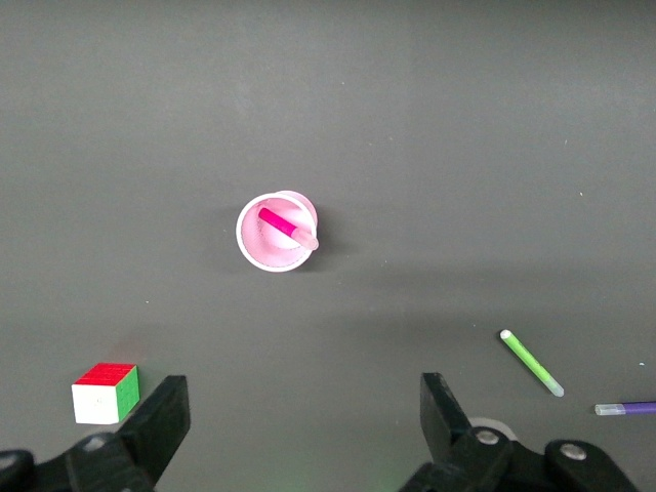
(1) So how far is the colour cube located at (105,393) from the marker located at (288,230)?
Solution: 348mm
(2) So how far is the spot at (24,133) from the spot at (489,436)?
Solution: 649mm
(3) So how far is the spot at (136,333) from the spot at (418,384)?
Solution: 424mm
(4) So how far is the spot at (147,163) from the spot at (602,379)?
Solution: 716mm
